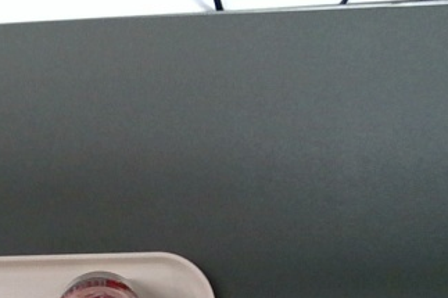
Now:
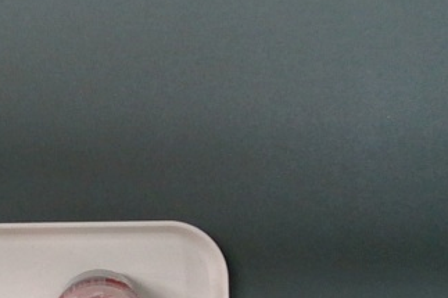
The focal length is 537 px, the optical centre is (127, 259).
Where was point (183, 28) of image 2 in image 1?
[170, 66]
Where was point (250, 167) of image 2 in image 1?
[236, 197]
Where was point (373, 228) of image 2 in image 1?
[357, 254]
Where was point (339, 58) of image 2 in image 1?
[320, 92]
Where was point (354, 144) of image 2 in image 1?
[336, 174]
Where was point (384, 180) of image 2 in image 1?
[367, 209]
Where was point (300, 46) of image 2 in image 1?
[282, 81]
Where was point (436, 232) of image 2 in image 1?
[418, 258]
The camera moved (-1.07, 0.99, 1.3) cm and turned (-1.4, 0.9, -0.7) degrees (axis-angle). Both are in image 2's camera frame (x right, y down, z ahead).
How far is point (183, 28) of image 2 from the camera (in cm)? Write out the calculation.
Match in image 1: (170, 66)
Lens distortion: small
Without the rotation = (170, 66) rotated by (1.4, -0.9, 0.7) degrees = (164, 52)
Parallax in y = 52 - 28 = 24 px
Pixels from centre = 52 - 259 = -207 px
Depth = (focal length * move down - pixels from centre * move ahead) / parallax = (537 * 0.99 - (-207) * 1.3) / 24 = (531.63 - (-269.1)) / 24 = 800.73 / 24 = 33.4 cm
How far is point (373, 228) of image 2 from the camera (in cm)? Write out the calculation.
Match in image 1: (357, 254)
Lens distortion: small
Without the rotation = (357, 254) rotated by (1.4, -0.9, 0.7) degrees = (347, 244)
Parallax in x = 347 - 373 = -26 px
Pixels from centre = 347 - 127 = 220 px
Depth = (focal length * move right - pixels from centre * move ahead) / parallax = (537 * (-1.07) - 220 * 1.3) / (-26) = (-574.59 - 286) / (-26) = -860.59 / (-26) = 33.1 cm
